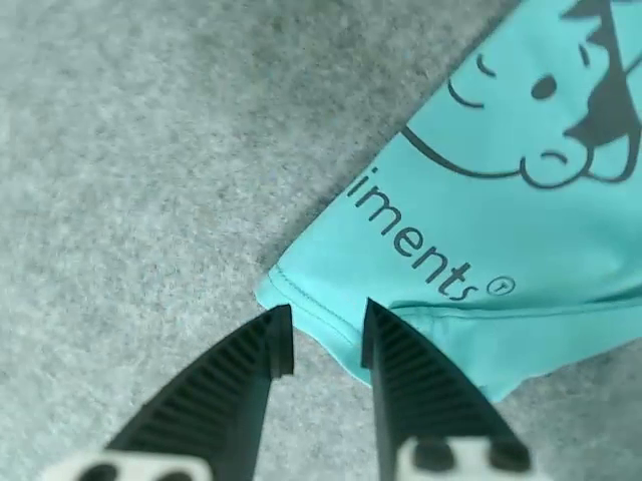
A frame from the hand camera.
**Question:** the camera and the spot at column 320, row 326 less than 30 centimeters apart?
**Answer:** Yep.

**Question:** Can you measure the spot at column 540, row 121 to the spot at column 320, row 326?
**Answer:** Looks like 0.135 meters.

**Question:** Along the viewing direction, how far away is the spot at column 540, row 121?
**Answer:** The depth is 0.190 meters.

